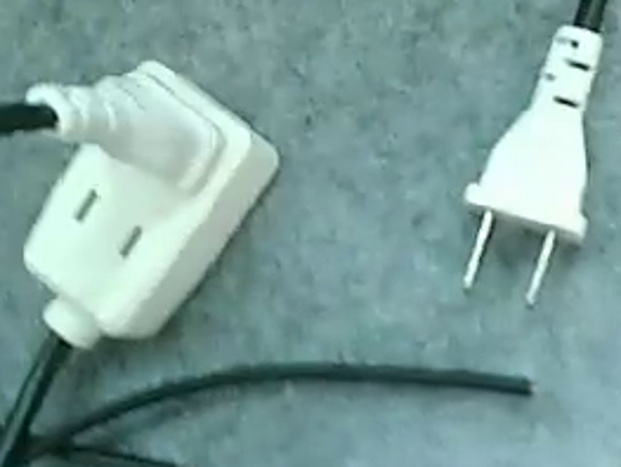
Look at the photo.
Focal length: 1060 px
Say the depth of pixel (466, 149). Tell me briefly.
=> Somewhere near 21.6 centimetres.
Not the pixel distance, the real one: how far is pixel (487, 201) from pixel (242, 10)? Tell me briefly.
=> About 7.1 centimetres, straight-line.
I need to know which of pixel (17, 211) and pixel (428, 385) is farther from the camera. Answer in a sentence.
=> Pixel (17, 211) sits farther back.
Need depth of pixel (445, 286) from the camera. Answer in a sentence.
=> It's roughly 21.4 centimetres from the lens.
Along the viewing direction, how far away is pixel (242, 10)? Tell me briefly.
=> Around 23.5 centimetres.
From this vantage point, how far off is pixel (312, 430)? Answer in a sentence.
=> Its depth is about 22.0 centimetres.
